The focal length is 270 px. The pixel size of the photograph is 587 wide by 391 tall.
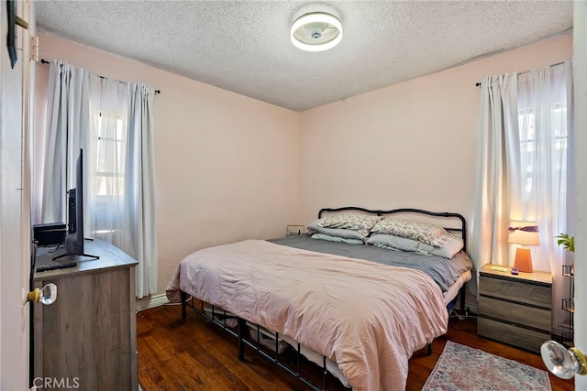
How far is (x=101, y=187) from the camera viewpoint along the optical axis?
273cm

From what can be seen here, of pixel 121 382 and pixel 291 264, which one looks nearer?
pixel 121 382

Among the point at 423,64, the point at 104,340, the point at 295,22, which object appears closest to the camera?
the point at 104,340

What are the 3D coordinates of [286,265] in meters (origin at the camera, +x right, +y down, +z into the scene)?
(-0.06, 0.58, 2.24)

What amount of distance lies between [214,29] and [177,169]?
1.64 metres

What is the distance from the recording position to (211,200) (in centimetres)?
363

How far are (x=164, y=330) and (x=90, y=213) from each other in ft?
4.37

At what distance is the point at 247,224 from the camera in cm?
404

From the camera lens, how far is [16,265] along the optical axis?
58 centimetres

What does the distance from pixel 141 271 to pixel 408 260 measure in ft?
8.84

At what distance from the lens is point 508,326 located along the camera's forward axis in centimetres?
232

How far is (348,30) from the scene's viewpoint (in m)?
2.37

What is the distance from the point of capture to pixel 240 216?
396cm

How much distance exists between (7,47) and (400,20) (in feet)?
8.23

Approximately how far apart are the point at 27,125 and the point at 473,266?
362cm

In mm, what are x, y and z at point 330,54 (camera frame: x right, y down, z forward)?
(380, -1445, 2775)

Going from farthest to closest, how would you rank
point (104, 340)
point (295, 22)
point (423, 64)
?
point (423, 64), point (295, 22), point (104, 340)

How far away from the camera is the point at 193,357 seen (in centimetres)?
215

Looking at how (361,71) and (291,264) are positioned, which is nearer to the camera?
(291,264)

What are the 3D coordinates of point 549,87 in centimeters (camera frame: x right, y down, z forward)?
(233, -99, 247)

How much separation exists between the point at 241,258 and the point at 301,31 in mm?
2022

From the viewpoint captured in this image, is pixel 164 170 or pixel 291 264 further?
pixel 164 170

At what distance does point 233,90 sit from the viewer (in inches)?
148
